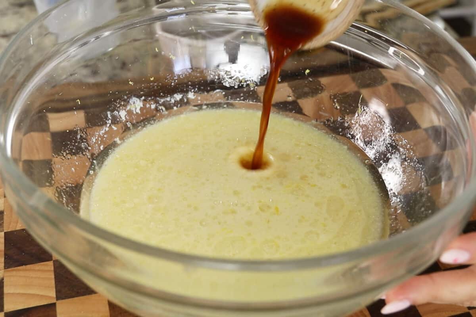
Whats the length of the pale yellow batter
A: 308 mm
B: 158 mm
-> B: 158 mm
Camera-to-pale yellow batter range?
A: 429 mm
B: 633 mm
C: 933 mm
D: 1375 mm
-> A: 429 mm
